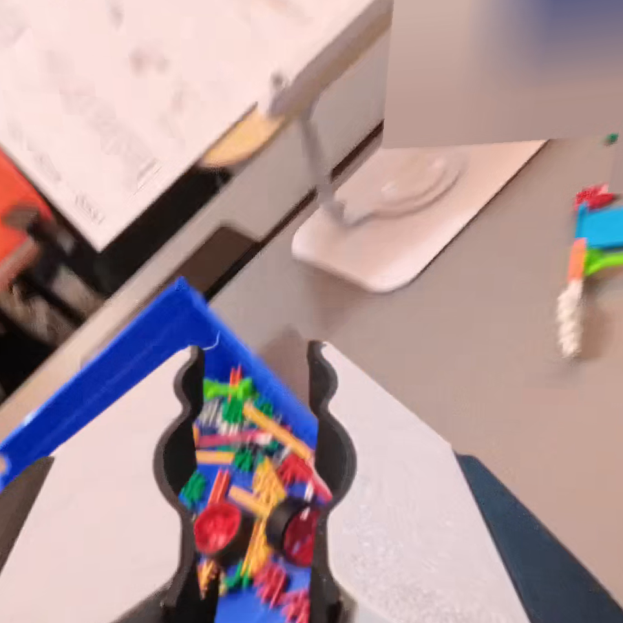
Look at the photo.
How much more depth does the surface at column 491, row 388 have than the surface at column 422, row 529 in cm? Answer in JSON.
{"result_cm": 27.3}
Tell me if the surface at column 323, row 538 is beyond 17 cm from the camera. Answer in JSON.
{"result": false}
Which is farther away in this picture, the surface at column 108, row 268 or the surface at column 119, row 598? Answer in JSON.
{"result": "surface at column 108, row 268"}
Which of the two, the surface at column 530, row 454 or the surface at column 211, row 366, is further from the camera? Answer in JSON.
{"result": "surface at column 211, row 366"}
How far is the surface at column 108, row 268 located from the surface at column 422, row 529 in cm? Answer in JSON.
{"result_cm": 152.1}
